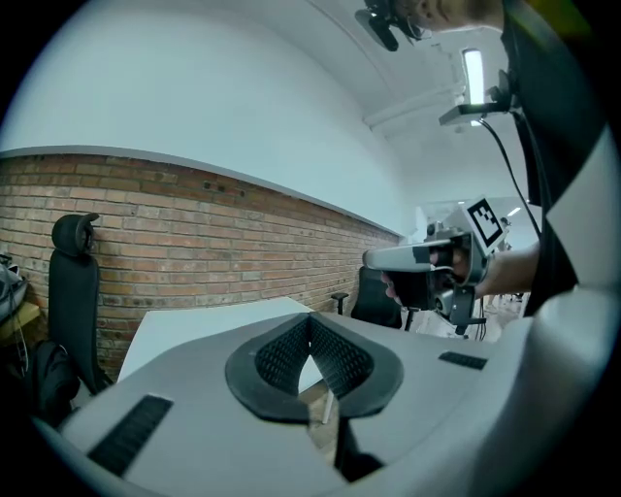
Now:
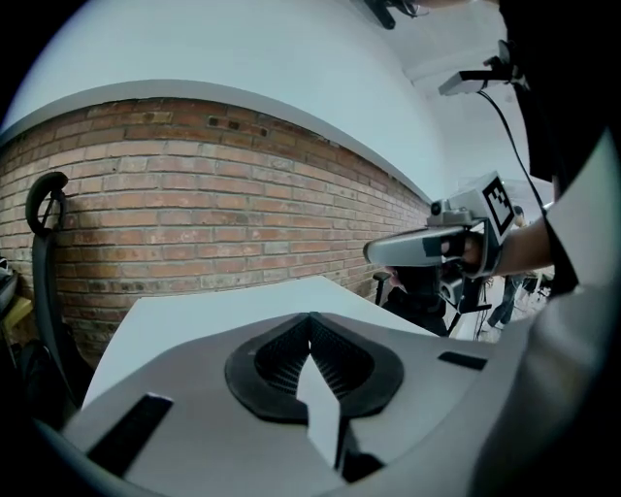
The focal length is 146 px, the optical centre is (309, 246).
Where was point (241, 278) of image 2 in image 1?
[225, 297]
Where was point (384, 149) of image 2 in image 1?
[335, 197]
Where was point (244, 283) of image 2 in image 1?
[227, 302]
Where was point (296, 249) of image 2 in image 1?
[266, 277]
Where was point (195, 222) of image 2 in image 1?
[194, 257]
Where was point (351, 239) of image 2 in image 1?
[311, 267]
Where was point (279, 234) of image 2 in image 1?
[253, 266]
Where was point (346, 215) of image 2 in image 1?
[306, 249]
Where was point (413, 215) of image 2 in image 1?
[371, 242]
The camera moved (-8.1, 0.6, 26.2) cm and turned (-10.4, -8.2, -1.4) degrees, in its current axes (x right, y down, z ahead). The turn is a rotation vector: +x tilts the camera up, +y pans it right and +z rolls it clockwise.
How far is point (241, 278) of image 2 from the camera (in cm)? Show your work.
In image 1: (225, 297)
Lens distortion: too large to triangulate
Depth by eye ≈ 54.6 cm
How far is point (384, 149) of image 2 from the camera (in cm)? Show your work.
In image 1: (335, 197)
Lens distortion: too large to triangulate
Depth by eye ≈ 71.7 cm
